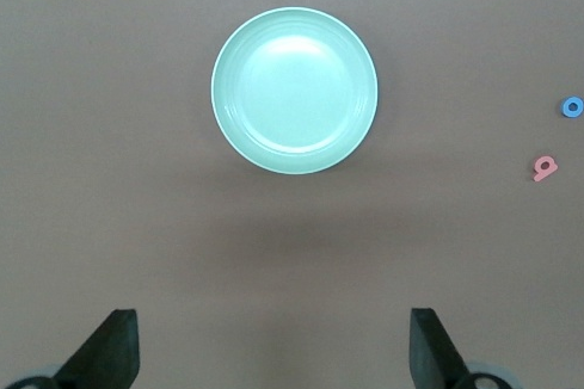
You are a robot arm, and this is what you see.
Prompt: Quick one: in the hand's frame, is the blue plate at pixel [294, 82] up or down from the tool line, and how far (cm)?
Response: 10.2 centimeters up

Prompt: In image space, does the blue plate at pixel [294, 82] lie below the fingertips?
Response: no

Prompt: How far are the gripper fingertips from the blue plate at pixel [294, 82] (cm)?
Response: 42.2 centimeters

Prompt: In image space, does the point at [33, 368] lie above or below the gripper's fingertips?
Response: below

